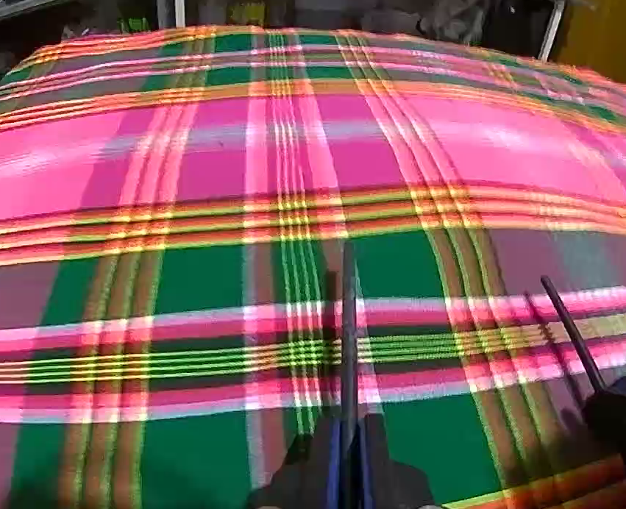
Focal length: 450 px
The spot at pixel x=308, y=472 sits 89 millimeters from the camera.
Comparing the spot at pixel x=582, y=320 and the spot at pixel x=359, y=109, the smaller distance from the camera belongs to the spot at pixel x=582, y=320.
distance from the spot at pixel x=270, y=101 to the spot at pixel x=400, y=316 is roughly 181 millimeters
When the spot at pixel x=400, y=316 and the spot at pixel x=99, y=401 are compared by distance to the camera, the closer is the spot at pixel x=99, y=401.
